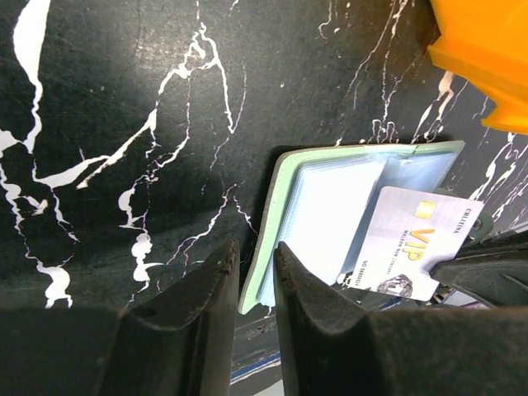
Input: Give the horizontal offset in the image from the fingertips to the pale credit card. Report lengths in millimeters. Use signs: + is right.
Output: +95
